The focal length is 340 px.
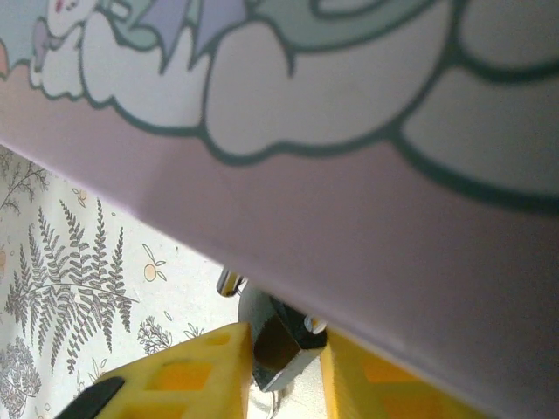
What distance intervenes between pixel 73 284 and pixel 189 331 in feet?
0.319

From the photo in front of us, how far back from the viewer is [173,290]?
0.464 feet

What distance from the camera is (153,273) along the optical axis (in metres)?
0.149

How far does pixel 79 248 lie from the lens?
188 millimetres

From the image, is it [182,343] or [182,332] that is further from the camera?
[182,332]

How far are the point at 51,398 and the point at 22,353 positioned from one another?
0.048 m

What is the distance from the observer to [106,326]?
0.554 feet

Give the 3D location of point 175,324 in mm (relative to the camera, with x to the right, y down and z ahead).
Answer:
(-44, 47, 140)

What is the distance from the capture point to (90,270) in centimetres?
18.0

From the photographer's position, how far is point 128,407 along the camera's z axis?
0.055 meters

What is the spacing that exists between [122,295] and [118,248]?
0.075 ft

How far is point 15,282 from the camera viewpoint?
0.237 metres

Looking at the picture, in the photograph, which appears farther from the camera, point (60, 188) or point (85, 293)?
point (60, 188)

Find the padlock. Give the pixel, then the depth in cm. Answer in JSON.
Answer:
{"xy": [278, 343], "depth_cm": 8.4}

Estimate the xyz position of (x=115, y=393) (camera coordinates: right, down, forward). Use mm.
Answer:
(-29, 32, 59)

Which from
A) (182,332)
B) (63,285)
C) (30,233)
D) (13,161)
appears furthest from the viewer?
(13,161)

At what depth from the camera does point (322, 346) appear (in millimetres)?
77
